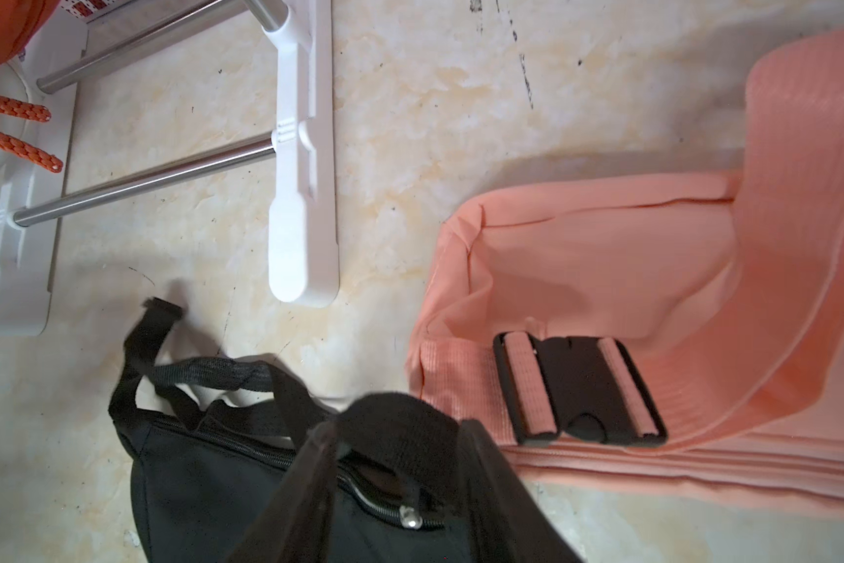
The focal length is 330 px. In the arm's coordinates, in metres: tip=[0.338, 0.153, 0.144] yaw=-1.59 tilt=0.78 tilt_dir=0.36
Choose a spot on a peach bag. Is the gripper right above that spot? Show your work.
Peach bag: at (609, 258)
Spot straight below the gripper: (432, 423)
Gap right in the image ≈ 0.086 m
Gap up in the image ≈ 0.075 m
Image right, in the arm's axes = (cos(yaw), sin(yaw)) = (cos(-1.59), sin(-1.59)) = (-0.019, -1.000)
Image up, in the arm's axes = (-sin(yaw), cos(yaw)) = (1.000, -0.019)
Move = gap right * image right + gap up * image up = 0.086 * (-0.019, -1.000) + 0.075 * (1.000, -0.019) = (0.073, -0.087) m
New position = tip + move = (0.338, 0.153) + (0.073, -0.087) = (0.411, 0.066) m
Length of the move = sqrt(0.073^2 + (-0.087)^2) = 0.114 m
Lined up (within 0.02 m)? 0.114 >= 0.02, so no
